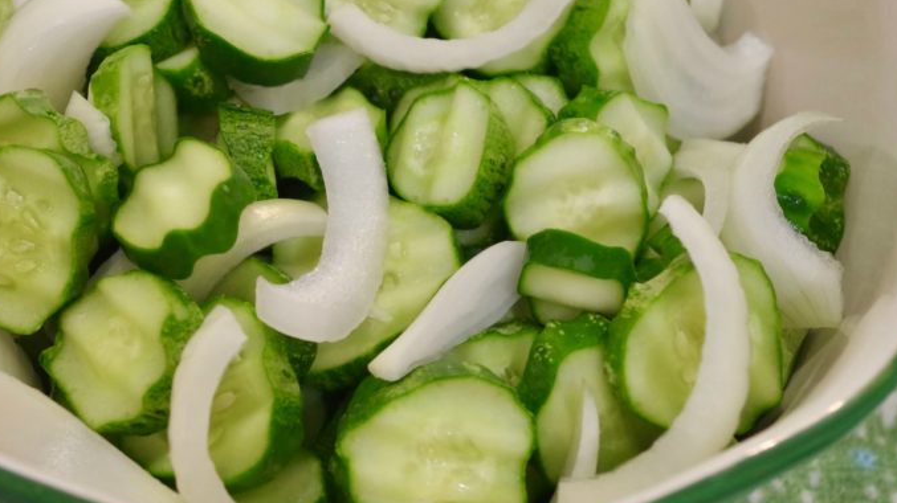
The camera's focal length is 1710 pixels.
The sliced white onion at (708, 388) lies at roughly 35 centimetres from the camera.
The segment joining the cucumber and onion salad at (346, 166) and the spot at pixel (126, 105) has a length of 5 centimetres.
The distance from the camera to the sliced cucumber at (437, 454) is 36 centimetres.
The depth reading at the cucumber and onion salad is 39 centimetres.
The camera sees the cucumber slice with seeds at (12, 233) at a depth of 38 centimetres.
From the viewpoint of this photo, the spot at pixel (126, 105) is 40 centimetres away.
